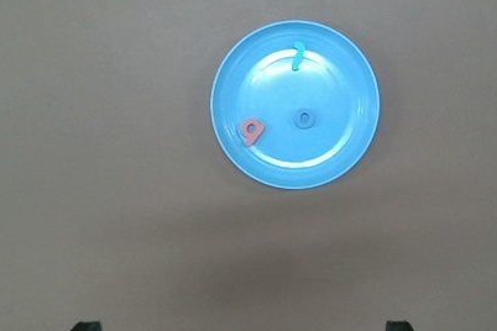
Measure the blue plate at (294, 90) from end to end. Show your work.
Real size ≈ 19.8 cm
Endpoints: (210, 104), (378, 104)
Size in pixels = 378 - 210 = 168 px
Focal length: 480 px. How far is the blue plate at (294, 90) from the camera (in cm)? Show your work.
Depth = focal length · real size / size in pixels = 480 · 19.8 / 168 = 56.6 cm
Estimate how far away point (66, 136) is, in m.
0.590
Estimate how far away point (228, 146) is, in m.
0.573
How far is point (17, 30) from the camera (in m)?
0.574
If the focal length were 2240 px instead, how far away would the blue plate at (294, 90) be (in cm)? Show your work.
Depth = focal length · real size / size in pixels = 2240 · 19.8 / 168 = 264.0 cm
